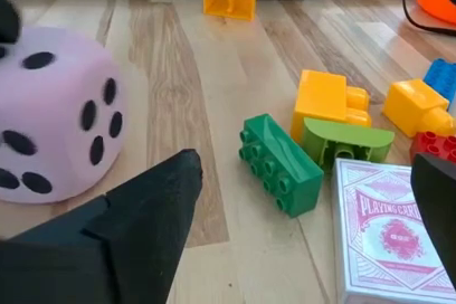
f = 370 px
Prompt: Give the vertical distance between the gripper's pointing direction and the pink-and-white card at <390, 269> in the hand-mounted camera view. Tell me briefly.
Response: Just 9 centimeters down.

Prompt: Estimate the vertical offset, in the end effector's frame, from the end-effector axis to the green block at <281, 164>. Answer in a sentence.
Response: The gripper should go 5 centimeters down.

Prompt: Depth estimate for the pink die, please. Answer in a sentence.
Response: It's 17 centimeters away.

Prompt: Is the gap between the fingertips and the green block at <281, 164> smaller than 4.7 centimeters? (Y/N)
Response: N

